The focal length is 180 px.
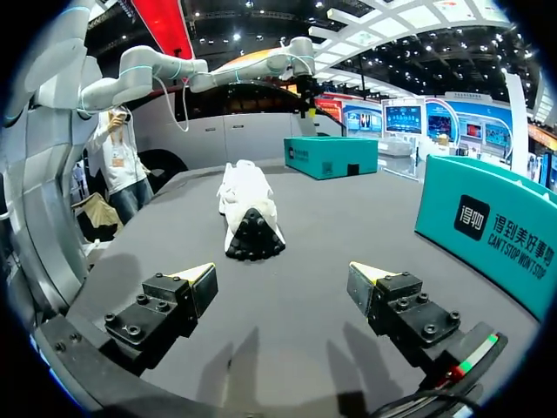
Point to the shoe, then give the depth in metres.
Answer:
[247, 209], 0.240 metres

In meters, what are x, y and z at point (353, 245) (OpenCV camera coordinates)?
(0.112, 0.070, 0.270)

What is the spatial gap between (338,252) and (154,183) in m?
2.837

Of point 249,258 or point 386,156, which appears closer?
point 249,258

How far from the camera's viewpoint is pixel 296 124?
281.1 centimetres

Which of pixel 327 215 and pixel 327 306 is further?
pixel 327 215

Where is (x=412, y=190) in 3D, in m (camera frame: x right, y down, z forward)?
(0.418, -0.032, 0.486)

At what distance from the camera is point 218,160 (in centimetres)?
261.6

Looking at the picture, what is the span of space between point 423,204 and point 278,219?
285 millimetres

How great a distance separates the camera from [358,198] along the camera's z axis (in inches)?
17.70

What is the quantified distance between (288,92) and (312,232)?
2.937m

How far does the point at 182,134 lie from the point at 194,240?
262.1 cm

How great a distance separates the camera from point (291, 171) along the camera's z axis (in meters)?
0.803

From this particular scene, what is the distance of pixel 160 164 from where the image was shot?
7.645 ft

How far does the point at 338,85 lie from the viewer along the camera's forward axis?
6000 millimetres

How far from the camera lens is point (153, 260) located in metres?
0.242

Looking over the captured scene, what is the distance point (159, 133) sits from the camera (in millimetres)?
2192

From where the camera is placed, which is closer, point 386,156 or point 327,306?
point 327,306
